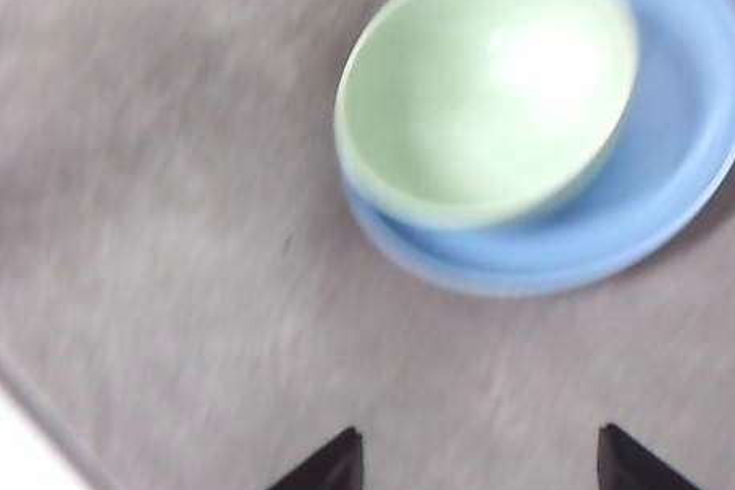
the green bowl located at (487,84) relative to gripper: right 0.5 centimeters, up 2.8 centimeters and forward 28.4 centimeters
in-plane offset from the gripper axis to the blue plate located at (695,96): right 10.1 centimeters and up 2.7 centimeters
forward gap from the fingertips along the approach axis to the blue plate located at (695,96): 24.1 centimeters
